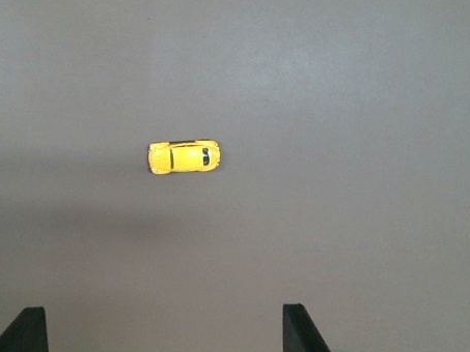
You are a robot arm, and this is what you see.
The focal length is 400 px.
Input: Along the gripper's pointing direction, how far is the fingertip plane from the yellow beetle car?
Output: 417 millimetres
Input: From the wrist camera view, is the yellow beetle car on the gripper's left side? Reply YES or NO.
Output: NO
